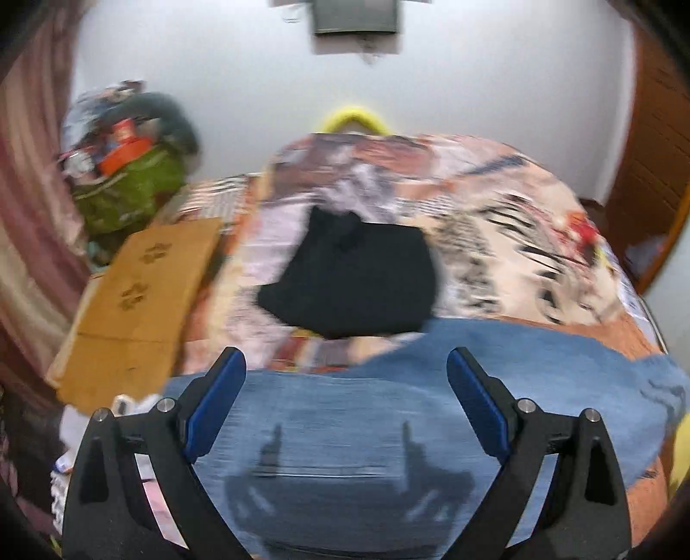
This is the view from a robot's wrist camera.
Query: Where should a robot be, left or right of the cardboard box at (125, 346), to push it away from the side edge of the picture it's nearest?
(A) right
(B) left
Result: B
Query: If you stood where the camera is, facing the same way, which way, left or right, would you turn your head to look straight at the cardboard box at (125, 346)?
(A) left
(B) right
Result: A
